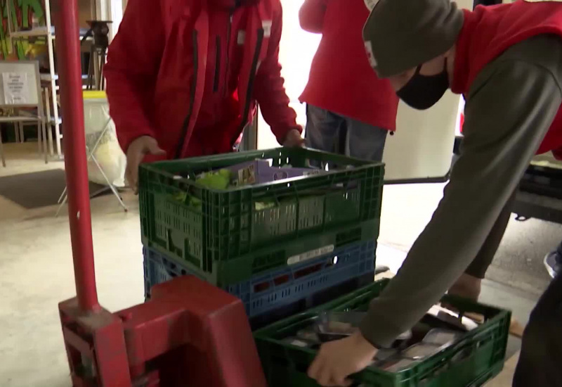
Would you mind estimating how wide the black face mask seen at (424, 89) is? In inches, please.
5.7 in

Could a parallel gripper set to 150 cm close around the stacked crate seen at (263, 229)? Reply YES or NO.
YES

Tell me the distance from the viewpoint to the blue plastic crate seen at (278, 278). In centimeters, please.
236.6 cm

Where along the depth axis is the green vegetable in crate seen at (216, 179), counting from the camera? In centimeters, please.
241.7 cm

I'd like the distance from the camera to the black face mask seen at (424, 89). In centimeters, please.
228.6 cm

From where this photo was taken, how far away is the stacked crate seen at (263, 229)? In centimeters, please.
228.8 cm

